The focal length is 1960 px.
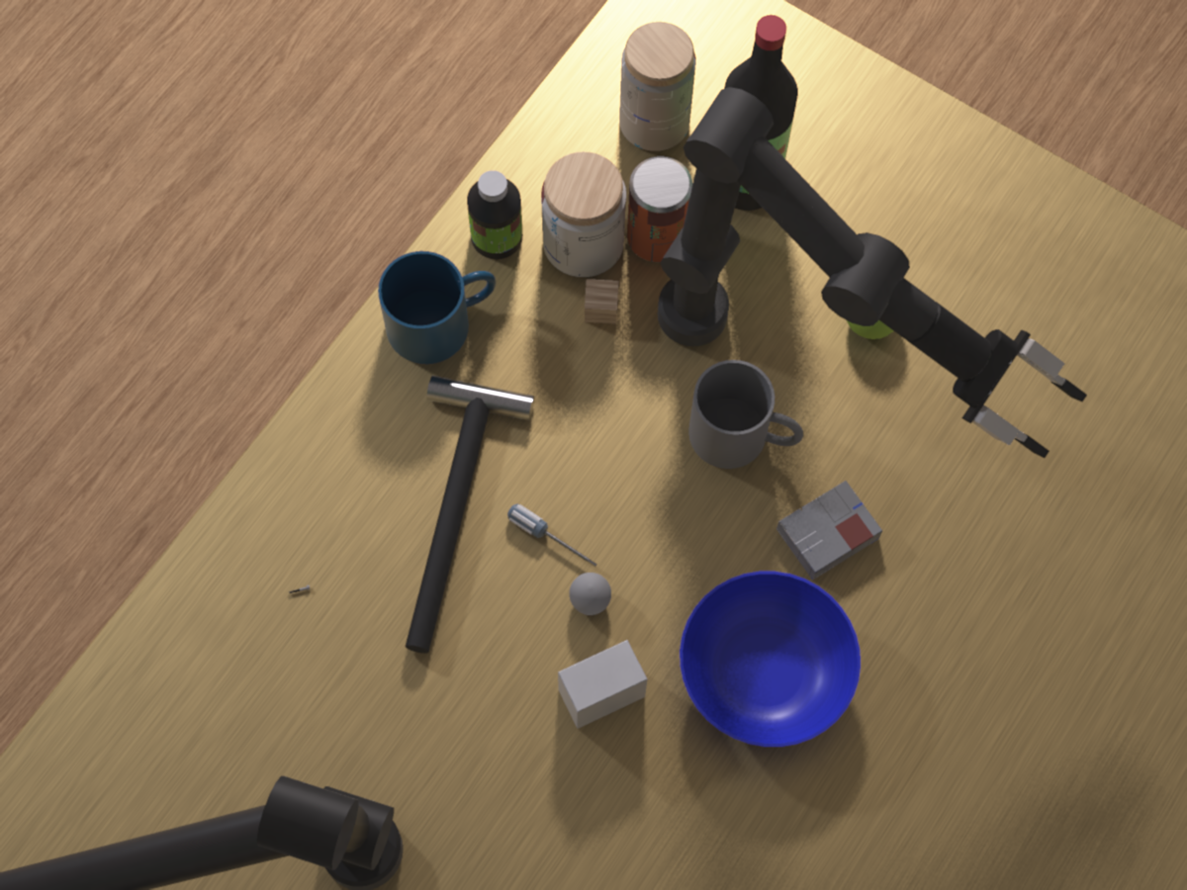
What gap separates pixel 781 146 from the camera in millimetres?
2058

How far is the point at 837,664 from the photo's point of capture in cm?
195.4

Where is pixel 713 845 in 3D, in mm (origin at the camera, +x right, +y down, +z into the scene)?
(117, 389, 1911)

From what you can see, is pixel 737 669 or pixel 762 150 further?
pixel 737 669

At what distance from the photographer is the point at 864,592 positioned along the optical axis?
78.98 inches

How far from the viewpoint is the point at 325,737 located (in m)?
1.947

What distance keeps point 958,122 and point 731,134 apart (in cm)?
57.5

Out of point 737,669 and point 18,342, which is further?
point 18,342

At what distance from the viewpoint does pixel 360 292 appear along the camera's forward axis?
2.844 m

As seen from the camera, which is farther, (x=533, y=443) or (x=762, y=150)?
(x=533, y=443)

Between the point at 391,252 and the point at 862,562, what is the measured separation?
1099 mm

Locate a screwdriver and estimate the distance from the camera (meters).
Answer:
[538,527], 2.009 meters

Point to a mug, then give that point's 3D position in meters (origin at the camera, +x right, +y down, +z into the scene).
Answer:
(427, 306), at (-0.179, -0.150, 2.116)

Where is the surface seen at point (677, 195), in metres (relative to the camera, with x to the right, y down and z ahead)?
(0.087, -0.259, 2.034)

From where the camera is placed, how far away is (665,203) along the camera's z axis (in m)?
2.030

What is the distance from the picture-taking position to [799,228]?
5.723 ft

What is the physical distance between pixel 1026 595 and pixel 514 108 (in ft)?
4.222

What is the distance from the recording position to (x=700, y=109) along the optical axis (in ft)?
7.258

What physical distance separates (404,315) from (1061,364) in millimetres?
700
